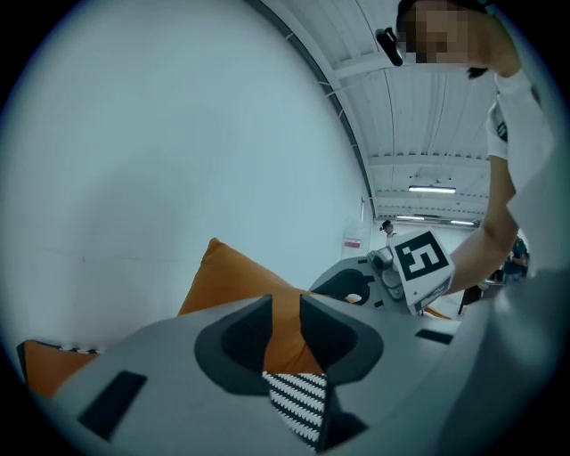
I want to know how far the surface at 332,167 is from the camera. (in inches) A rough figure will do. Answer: I'd estimate 48 in.
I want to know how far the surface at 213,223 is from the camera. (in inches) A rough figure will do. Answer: I'd estimate 17 in.
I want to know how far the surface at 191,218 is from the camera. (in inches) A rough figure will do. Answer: I'd estimate 14 in.
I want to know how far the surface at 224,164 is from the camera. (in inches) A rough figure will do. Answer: I'd estimate 17 in.
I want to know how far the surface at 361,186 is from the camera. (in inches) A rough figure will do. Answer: I'd estimate 101 in.
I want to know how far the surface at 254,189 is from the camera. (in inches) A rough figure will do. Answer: I'd estimate 21 in.
